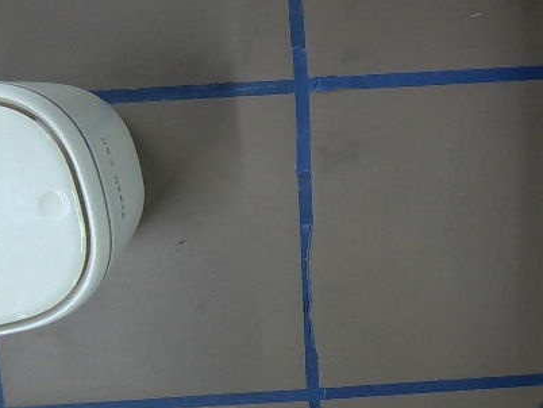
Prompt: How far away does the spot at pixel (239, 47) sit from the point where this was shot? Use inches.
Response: Depth: 17 inches.

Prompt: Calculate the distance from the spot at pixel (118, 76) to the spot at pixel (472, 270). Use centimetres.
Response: Around 30 centimetres, point to point.

